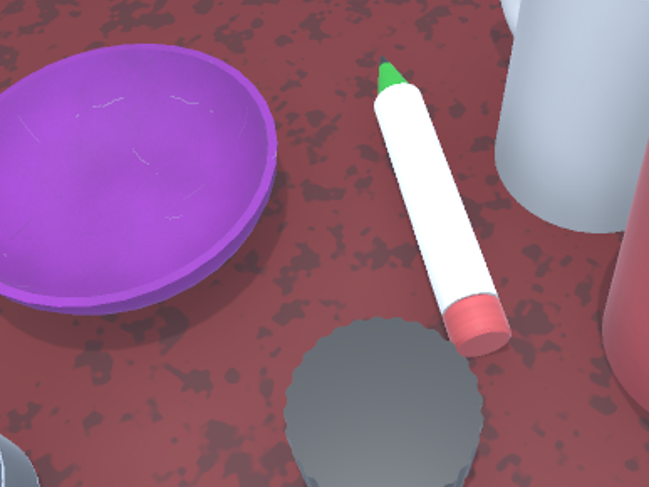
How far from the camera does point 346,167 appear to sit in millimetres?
261

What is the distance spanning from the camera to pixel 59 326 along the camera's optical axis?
9.23 inches

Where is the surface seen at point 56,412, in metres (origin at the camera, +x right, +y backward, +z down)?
(-0.082, -0.218, 0.052)

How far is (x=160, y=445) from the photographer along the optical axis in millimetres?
209

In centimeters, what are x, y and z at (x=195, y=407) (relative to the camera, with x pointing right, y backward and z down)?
(-3.9, -21.5, 5.0)

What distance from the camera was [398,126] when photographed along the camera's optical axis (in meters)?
0.247

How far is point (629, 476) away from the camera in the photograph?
0.191m

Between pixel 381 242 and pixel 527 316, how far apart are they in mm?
56

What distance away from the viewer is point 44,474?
0.208m

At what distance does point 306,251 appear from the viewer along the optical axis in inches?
9.53

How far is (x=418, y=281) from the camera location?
0.759ft
